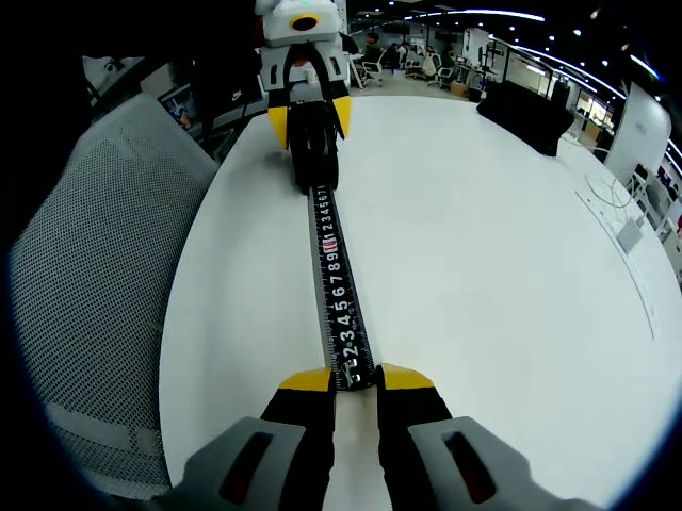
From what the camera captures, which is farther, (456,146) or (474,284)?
(456,146)

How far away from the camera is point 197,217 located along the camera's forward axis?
22.4 centimetres

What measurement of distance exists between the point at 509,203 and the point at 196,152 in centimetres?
43.6

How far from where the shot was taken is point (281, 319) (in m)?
0.146

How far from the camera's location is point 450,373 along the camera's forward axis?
0.385ft

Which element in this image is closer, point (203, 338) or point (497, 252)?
point (203, 338)

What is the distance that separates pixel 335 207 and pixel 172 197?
0.223 m

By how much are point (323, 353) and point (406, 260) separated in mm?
91

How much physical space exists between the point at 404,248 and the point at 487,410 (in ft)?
0.444

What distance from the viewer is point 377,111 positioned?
38.6 centimetres

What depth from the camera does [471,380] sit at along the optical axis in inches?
4.42

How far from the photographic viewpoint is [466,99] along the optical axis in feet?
10.041

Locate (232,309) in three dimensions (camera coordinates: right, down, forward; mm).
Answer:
(-88, 36, 153)

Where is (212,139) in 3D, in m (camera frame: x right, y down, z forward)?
(-0.881, -0.788, 1.102)

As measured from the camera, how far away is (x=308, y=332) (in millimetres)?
140

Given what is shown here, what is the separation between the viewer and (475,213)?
7.71 inches

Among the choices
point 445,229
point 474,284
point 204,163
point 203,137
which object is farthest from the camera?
point 203,137

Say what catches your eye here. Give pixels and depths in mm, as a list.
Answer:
- blade (333, 266): 159 mm
